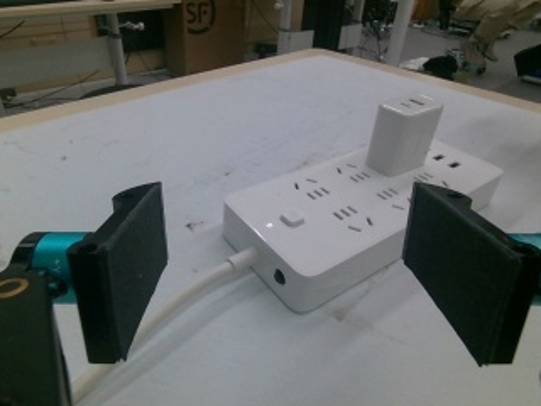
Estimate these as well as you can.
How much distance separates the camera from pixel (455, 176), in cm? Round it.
Its depth is about 29 cm.
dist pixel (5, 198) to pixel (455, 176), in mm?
Somewhere around 345 mm.
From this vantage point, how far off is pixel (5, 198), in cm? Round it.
It's 27 cm away.
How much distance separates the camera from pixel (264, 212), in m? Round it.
Pixel (264, 212) sits about 0.23 m away.
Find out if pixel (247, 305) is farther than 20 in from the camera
no
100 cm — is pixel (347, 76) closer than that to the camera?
yes
